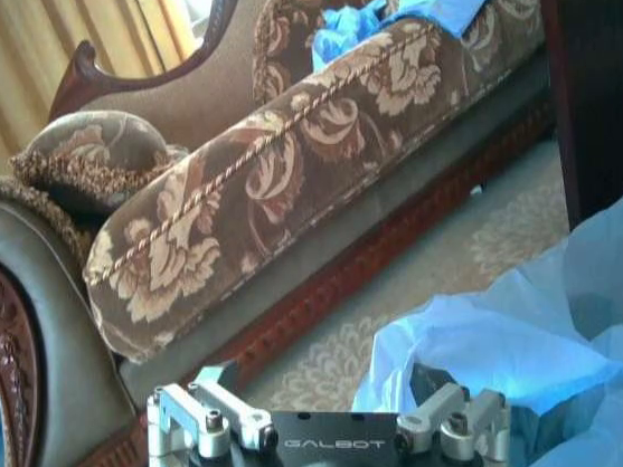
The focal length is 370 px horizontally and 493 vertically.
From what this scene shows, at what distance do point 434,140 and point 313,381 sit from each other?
56.4 cm

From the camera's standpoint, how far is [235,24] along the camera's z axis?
1.655 metres

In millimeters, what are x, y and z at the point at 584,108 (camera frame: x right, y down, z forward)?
(471, -161, 639)

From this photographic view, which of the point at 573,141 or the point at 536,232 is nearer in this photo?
the point at 573,141

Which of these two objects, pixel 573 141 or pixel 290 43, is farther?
pixel 290 43

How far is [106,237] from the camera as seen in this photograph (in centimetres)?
67.5

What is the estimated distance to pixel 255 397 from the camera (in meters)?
0.905

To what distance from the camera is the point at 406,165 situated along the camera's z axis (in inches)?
37.46

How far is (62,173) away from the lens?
719 millimetres

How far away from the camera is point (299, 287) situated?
872 mm

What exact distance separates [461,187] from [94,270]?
0.912 meters

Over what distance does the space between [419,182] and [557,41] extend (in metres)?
0.406

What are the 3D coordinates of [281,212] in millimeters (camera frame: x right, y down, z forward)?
(-62, -31, 747)

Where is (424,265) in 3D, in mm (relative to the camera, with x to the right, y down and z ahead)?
(316, 67, 1023)

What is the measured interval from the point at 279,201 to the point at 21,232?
467 mm

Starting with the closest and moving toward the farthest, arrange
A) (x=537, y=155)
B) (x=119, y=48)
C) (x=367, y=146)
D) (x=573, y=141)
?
(x=573, y=141)
(x=367, y=146)
(x=537, y=155)
(x=119, y=48)

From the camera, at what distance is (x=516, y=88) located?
108.2cm

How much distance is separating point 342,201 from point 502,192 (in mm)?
609

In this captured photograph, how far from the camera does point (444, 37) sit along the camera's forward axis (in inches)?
35.04

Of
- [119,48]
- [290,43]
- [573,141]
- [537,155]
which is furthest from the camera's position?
[119,48]

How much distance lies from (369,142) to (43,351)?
0.719 metres

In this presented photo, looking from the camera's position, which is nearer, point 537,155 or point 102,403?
point 102,403

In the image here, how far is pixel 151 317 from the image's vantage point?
65.9 cm
